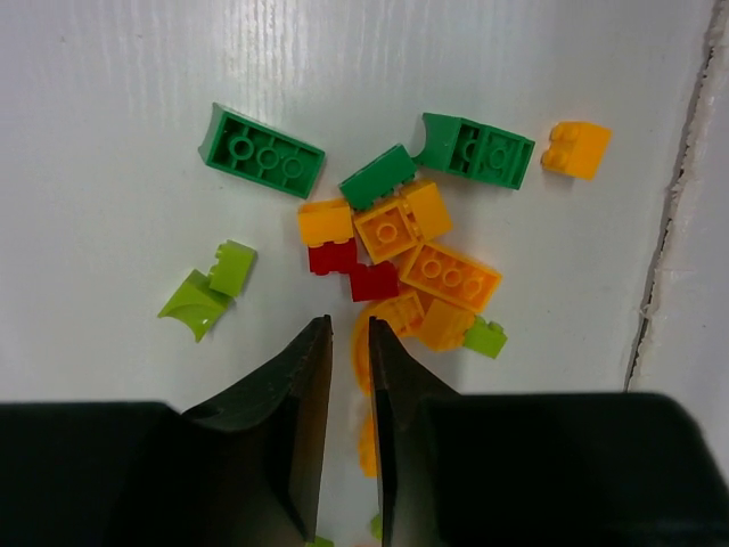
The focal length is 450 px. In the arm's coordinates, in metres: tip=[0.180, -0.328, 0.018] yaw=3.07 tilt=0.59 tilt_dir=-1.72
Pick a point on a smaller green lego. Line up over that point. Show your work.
Smaller green lego: at (486, 339)
Spot straight below the gripper: (348, 316)
Offset right in the image ≈ 0.051 m
Offset up in the image ≈ -0.008 m
Image right, in the arm's axes = (cos(yaw), sin(yaw)) = (cos(3.07), sin(3.07)) = (-0.997, 0.072)
Image up, in the arm's axes = (-sin(yaw), cos(yaw)) = (-0.072, -0.997)
Move = offset right · image right + offset up · image up = 0.051 · (-0.997, 0.072) + (-0.008) · (-0.072, -0.997) = (-0.050, 0.012) m
Target = tip + move = (0.180, -0.328) + (-0.050, 0.012) = (0.130, -0.316) m
Distance to move = √((-0.050)² + 0.012²) = 0.051 m
Lined up before moving (within 0.02 m)? 0.051 ≥ 0.02, so no
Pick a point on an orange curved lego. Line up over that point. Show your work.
Orange curved lego: at (366, 462)
Spot straight below the gripper: (348, 316)
Offset right in the image ≈ 0.006 m
Offset up in the image ≈ -0.059 m
Image right, in the arm's axes = (cos(yaw), sin(yaw)) = (cos(3.07), sin(3.07)) = (-0.997, 0.072)
Image up, in the arm's axes = (-sin(yaw), cos(yaw)) = (-0.072, -0.997)
Move = offset right · image right + offset up · image up = 0.006 · (-0.997, 0.072) + (-0.059) · (-0.072, -0.997) = (-0.002, 0.059) m
Target = tip + move = (0.180, -0.328) + (-0.002, 0.059) = (0.178, -0.269) m
Distance to move = √((-0.002)² + 0.059²) = 0.059 m
Lined up before moving (within 0.02 m)? 0.059 ≥ 0.02, so no
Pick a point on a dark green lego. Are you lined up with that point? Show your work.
Dark green lego: at (239, 147)
Spot straight below the gripper: (348, 316)
Offset right in the image ≈ -0.030 m
Offset up in the image ≈ 0.059 m
Image right, in the arm's axes = (cos(yaw), sin(yaw)) = (cos(3.07), sin(3.07)) = (-0.997, 0.072)
Image up, in the arm's axes = (-sin(yaw), cos(yaw)) = (-0.072, -0.997)
Move = offset right · image right + offset up · image up = -0.030 · (-0.997, 0.072) + 0.059 · (-0.072, -0.997) = (0.026, -0.061) m
Target = tip + move = (0.180, -0.328) + (0.026, -0.061) = (0.206, -0.389) m
Distance to move = √(0.026² + (-0.061)²) = 0.066 m
Lined up (within 0.02 m)? 0.066 ≥ 0.02, so no
